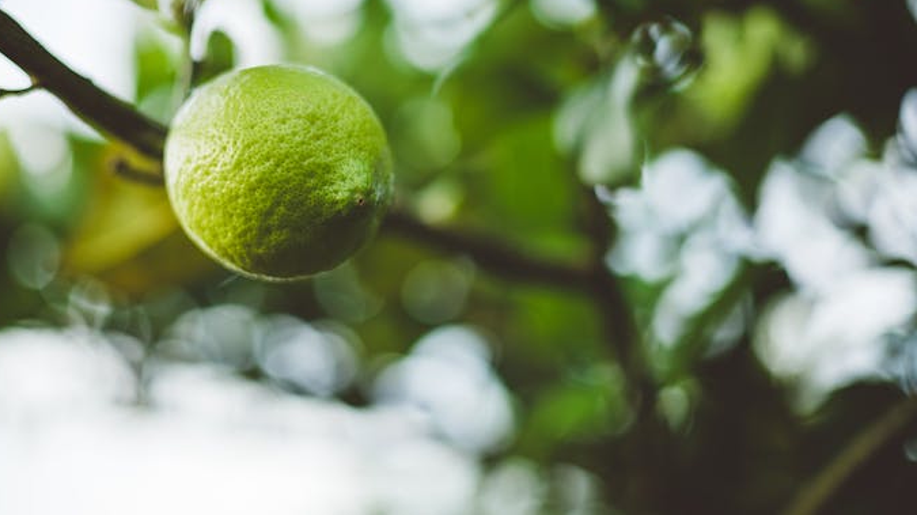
**Estimate the real-world distance between the green lemon near (277, 171) and the spot at (355, 146). (Unit: cm)**
approx 2.1 cm

**What is the depth value of the green lemon near (277, 171) (cm)?**
Around 29.6 cm.

**Guess how far the spot at (163, 256) is from the lens. (Unit: cm)**
48.0 cm.

**Farther one, the spot at (732, 103) or the spot at (355, 146)?**
The spot at (732, 103) is more distant.

**Depth reading at the spot at (345, 194) (cm)?**
Maybe 29.4 cm.

**How much is the distance from the spot at (345, 194) to the spot at (163, 256) (cm)?**
~20.6 cm

